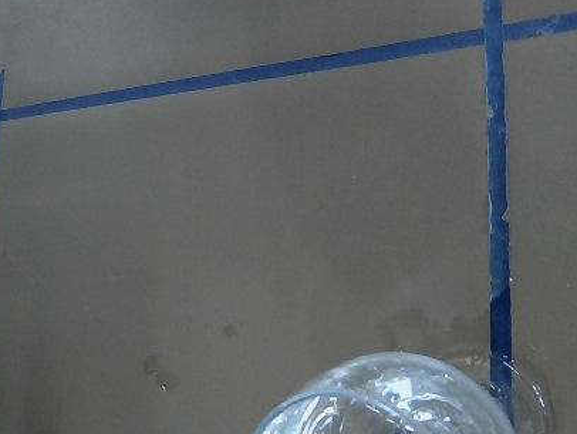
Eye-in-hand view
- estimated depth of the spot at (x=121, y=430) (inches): 17.3
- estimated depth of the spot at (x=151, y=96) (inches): 18.6
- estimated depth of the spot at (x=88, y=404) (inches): 17.9
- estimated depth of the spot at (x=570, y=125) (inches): 13.8
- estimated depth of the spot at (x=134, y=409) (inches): 17.3
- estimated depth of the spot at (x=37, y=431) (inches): 18.6
